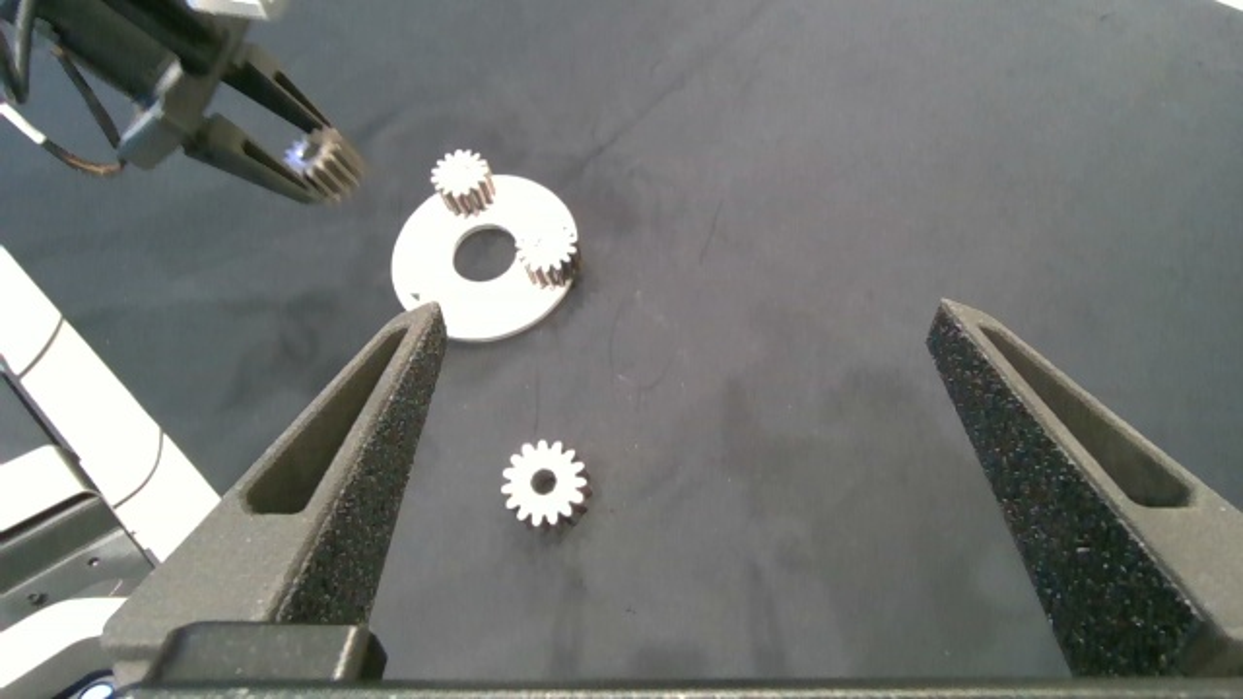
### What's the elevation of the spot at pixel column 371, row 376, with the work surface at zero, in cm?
31.0

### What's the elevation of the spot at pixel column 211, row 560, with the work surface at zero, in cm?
33.0

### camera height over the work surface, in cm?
40.2

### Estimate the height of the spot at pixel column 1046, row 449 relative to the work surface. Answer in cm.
31.1

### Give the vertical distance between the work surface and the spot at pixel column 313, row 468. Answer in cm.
31.7

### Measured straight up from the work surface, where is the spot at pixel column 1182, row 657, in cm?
32.5

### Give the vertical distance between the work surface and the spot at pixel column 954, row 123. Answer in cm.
0.0

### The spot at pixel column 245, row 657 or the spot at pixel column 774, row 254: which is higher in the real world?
spot at pixel column 245, row 657

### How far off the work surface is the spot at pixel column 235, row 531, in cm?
32.9

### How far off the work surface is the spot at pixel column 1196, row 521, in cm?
32.2

